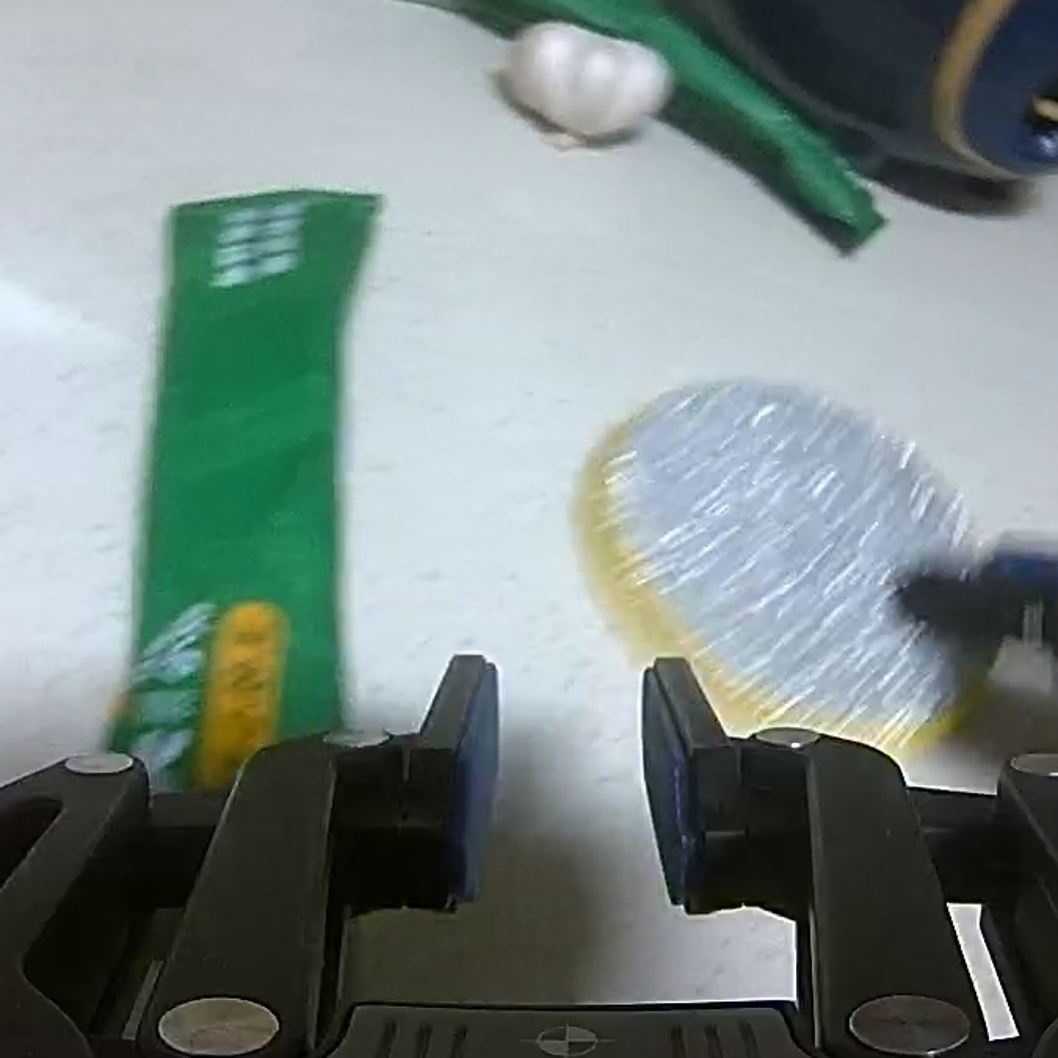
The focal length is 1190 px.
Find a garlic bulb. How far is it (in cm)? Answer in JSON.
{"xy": [588, 86], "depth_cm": 38.9}
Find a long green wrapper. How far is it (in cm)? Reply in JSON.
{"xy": [240, 546], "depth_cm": 20.0}
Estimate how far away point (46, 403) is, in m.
0.249
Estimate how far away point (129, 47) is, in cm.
36.7
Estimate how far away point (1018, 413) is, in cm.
38.4
